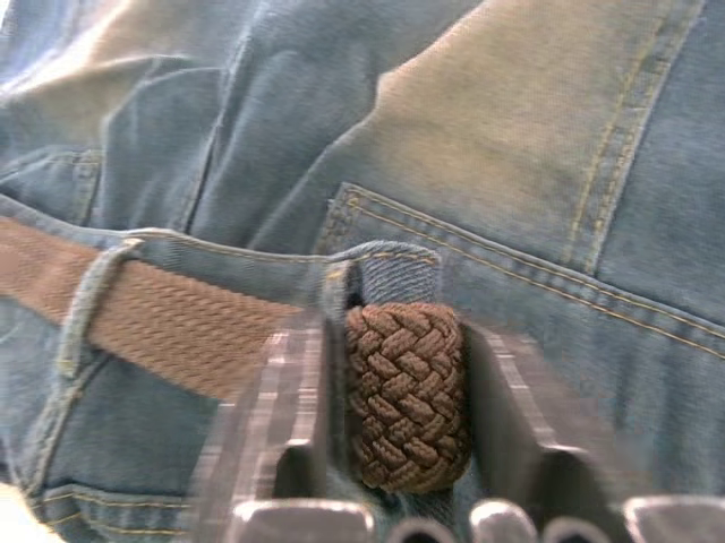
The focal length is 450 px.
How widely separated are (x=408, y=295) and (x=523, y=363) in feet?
0.094

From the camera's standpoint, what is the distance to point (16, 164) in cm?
23.0

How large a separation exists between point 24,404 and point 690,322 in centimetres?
19.1

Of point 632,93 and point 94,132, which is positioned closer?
point 632,93

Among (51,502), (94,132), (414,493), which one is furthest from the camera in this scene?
(94,132)

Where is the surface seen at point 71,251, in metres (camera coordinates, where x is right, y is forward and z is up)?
(-0.089, 0.132, 0.006)

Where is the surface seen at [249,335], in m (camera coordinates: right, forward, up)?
(-0.027, 0.101, -0.015)

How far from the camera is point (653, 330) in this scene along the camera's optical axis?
0.122m

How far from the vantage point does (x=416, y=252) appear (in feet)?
0.307

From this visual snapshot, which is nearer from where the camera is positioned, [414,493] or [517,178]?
[414,493]

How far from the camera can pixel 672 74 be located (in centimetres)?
13.7

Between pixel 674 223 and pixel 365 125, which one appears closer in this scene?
pixel 674 223

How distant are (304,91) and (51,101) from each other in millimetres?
152

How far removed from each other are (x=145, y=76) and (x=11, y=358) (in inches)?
5.86

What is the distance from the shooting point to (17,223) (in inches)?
5.92

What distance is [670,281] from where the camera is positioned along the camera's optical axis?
0.124 metres

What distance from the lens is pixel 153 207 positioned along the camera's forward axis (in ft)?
0.622

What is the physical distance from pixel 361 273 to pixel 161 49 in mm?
203

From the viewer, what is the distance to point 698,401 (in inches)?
4.52

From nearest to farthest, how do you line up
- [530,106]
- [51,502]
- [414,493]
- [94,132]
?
1. [414,493]
2. [51,502]
3. [530,106]
4. [94,132]

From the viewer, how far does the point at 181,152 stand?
19.5cm

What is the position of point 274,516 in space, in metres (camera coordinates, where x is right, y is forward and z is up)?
(-0.010, 0.049, -0.027)

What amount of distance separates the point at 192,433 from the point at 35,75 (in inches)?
9.78
